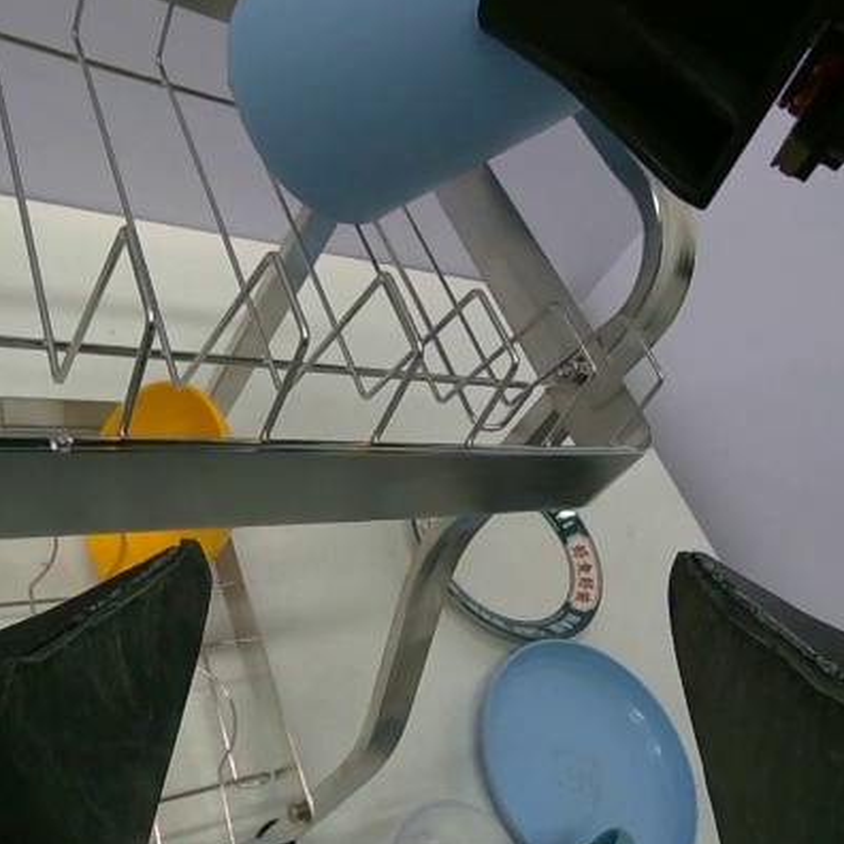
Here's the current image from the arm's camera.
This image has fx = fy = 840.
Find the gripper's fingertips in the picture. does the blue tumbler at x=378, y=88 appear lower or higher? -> Higher
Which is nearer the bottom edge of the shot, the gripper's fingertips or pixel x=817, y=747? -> Pixel x=817, y=747
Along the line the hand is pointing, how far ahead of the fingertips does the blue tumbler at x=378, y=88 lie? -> Approximately 155 millimetres
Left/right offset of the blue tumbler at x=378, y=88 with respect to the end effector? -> 23 millimetres left
